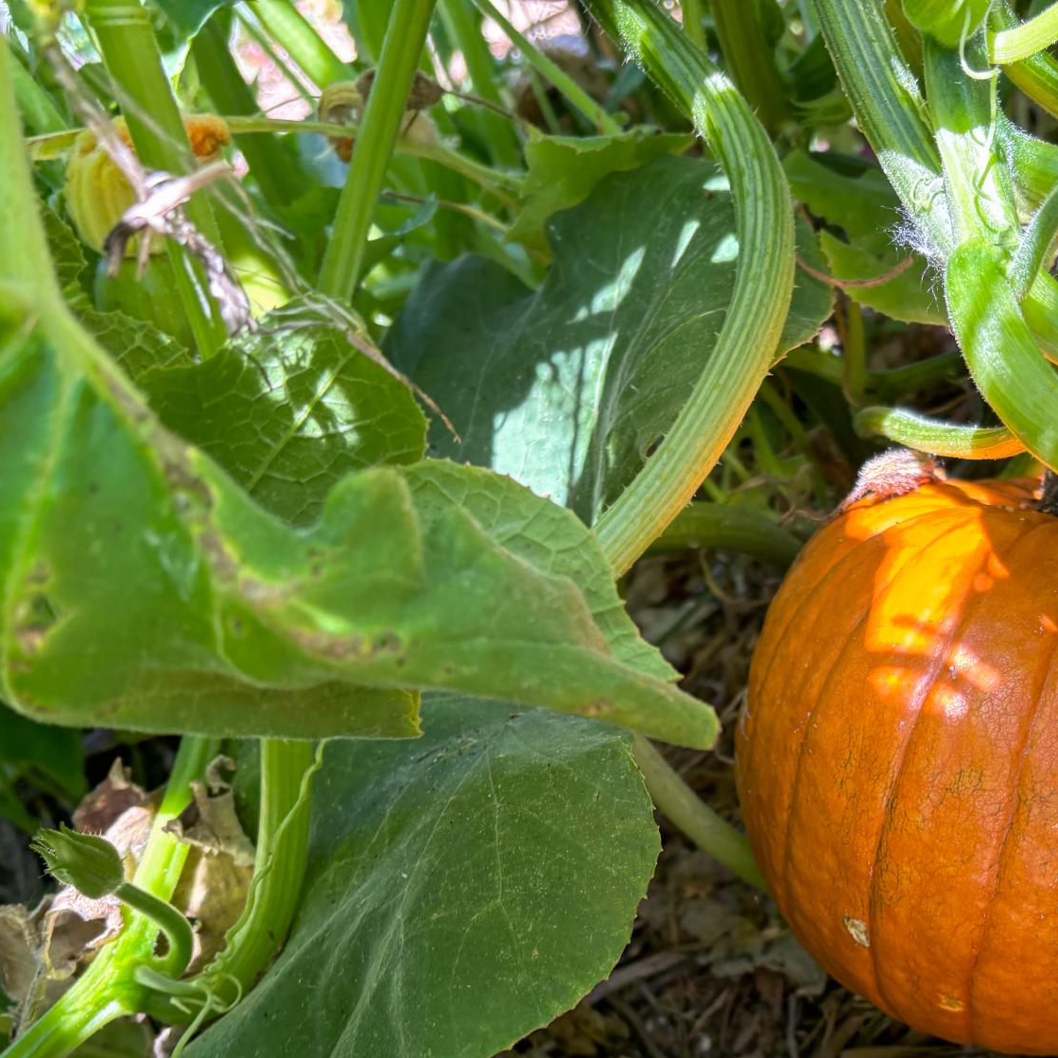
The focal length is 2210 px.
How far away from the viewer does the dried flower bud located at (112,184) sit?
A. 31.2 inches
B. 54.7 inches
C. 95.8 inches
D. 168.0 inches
A
